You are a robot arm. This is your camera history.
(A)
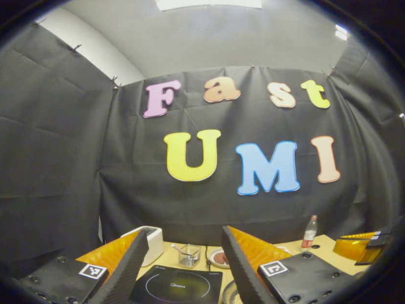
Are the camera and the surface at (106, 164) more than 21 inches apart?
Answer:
Yes
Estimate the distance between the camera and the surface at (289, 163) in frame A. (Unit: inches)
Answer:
33.1
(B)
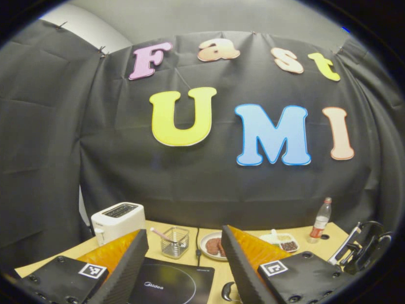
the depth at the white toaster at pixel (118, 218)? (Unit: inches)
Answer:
17.3
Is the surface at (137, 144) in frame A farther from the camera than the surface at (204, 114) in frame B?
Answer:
Yes
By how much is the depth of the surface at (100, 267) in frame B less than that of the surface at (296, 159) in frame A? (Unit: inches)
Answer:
31.0
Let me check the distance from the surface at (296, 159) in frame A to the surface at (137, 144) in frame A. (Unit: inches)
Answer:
42.4
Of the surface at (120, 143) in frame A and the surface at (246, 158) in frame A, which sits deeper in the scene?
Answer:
surface at (120, 143) in frame A
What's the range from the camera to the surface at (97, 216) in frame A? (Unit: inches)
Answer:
33.2
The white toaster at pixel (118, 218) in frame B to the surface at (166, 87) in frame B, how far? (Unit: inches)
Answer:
31.1
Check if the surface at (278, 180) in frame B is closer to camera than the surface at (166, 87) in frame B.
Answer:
Yes
